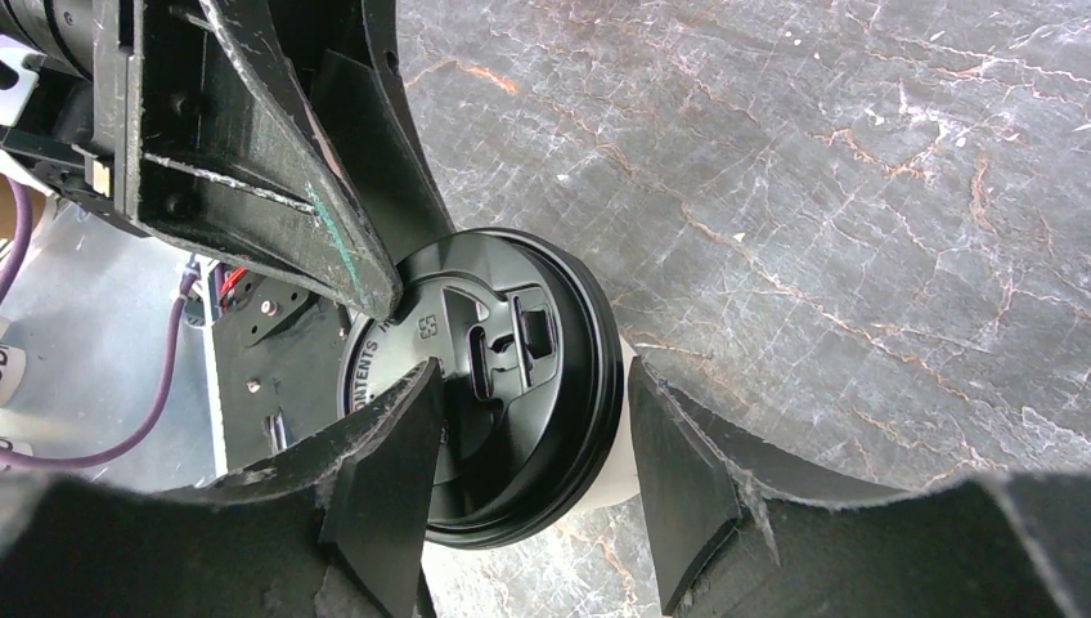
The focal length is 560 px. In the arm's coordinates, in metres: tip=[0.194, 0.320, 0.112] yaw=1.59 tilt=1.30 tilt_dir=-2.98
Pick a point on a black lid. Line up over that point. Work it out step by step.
Black lid: at (506, 308)
Spot straight below the gripper: (536, 373)
Offset right in the picture ≈ -0.004 m
Offset up in the picture ≈ 0.015 m
Picture right, in the arm's axes = (cos(yaw), sin(yaw)) = (cos(1.59), sin(1.59)) = (-0.019, 1.000)
Picture up, in the arm's axes = (-sin(yaw), cos(yaw)) = (-1.000, -0.019)
Move = offset right × picture right + offset up × picture up = -0.004 × (-0.019, 1.000) + 0.015 × (-1.000, -0.019) = (-0.015, -0.004) m
Goal = tip + move = (0.194, 0.320) + (-0.015, -0.004) = (0.179, 0.316) m
Length of the move = √((-0.015)² + (-0.004)²) = 0.016 m
Lined up before moving (within 0.02 m)? 0.016 < 0.02, so yes
